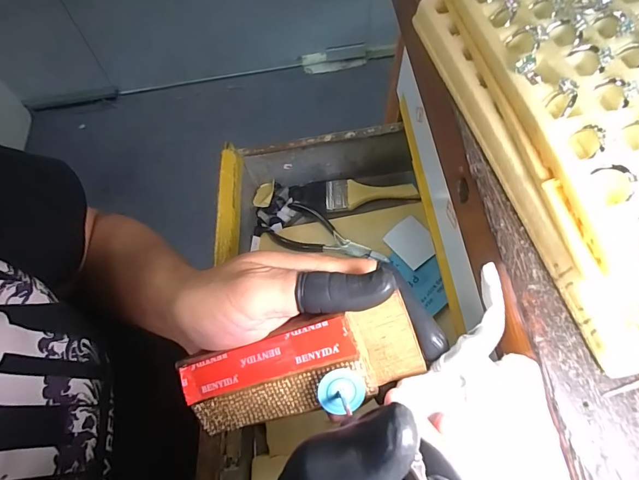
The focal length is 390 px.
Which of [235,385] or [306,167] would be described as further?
[306,167]

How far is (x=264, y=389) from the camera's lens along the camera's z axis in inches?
8.12

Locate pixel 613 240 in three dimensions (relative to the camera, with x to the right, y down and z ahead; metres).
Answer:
(0.126, 0.000, 0.168)

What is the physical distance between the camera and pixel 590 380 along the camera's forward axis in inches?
6.68

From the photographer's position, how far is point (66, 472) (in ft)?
0.86

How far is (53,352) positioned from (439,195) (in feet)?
1.42

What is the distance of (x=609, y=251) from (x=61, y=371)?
0.33 metres

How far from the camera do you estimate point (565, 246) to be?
181 mm

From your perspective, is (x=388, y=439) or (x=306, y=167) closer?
(x=388, y=439)

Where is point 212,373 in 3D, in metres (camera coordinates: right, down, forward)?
(-0.058, 0.072, 0.212)

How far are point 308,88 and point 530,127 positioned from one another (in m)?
1.51

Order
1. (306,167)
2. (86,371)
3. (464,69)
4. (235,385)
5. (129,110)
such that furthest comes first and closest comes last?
(129,110) > (306,167) > (86,371) > (464,69) > (235,385)

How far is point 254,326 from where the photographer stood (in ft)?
0.63

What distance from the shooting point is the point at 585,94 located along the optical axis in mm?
207

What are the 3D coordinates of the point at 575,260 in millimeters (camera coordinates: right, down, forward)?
(116, 9, 178)

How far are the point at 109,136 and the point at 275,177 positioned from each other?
124.3cm

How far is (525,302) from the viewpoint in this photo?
187 mm

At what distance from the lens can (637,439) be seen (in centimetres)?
15.8

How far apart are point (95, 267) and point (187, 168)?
122.2cm

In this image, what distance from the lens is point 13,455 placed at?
0.777ft

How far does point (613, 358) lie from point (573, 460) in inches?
1.81

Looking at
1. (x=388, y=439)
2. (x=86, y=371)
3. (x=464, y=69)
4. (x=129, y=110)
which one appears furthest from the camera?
(x=129, y=110)
